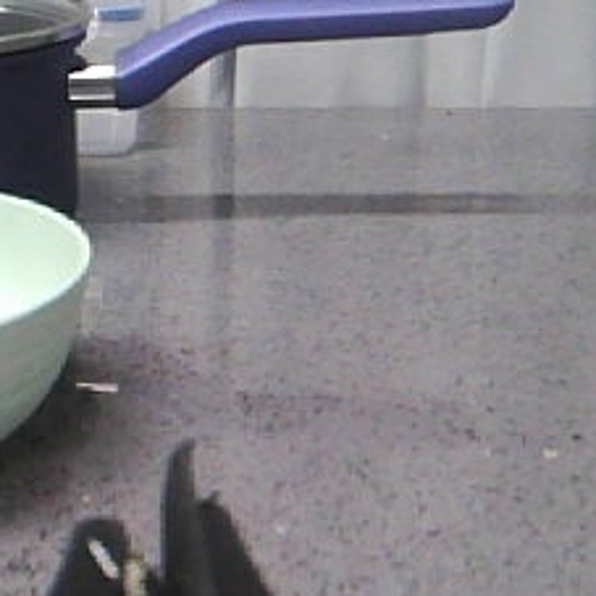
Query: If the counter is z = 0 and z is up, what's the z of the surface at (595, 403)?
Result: 0 millimeters
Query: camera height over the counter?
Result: 167 millimeters
